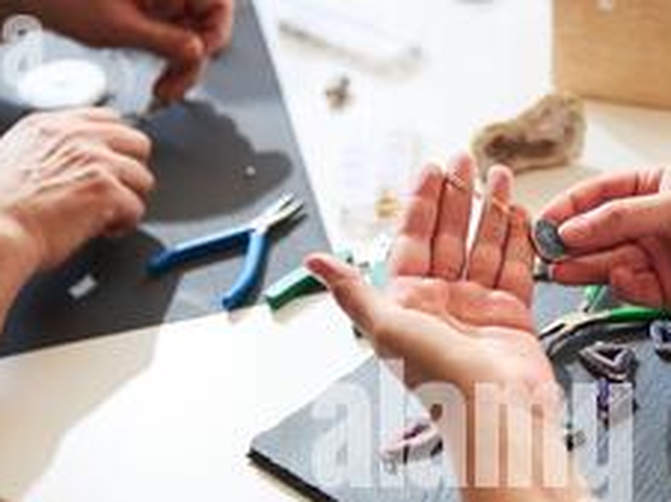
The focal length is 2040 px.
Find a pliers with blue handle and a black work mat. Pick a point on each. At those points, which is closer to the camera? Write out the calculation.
Pliers with blue handle: at (233, 242), depth ~ 125.5 cm
Black work mat: at (660, 438), depth ~ 113.4 cm
Compare the depths: 113.4 < 125.5
Closer: black work mat
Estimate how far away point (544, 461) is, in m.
1.062
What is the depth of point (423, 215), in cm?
117.0
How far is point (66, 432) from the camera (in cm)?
115.0
